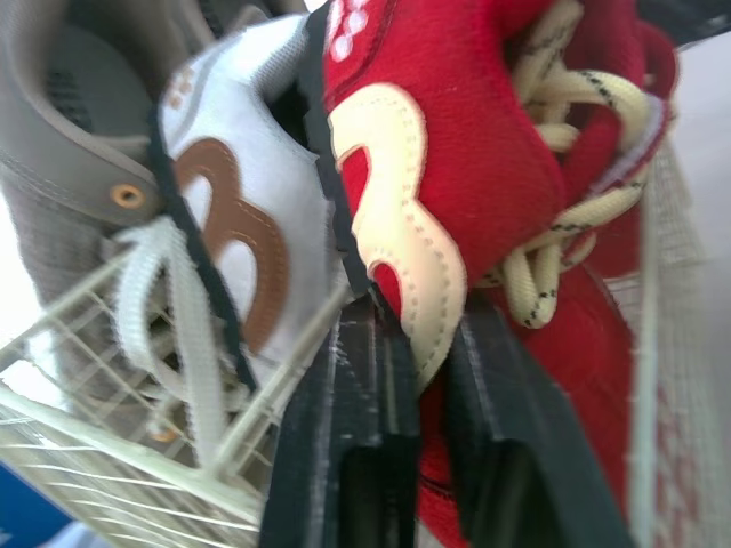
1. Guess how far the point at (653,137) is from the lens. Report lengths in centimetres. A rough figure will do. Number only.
8
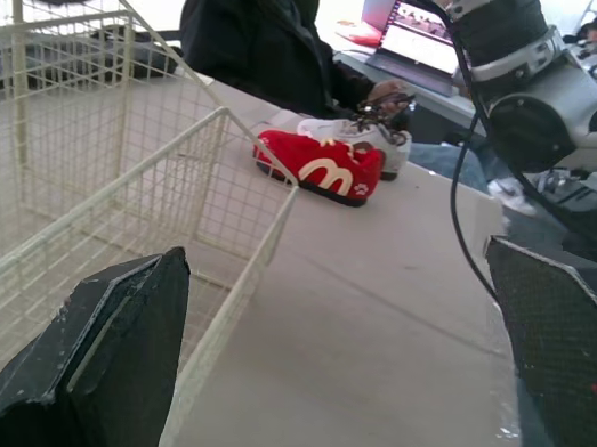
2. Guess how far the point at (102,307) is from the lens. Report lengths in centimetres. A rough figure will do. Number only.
7
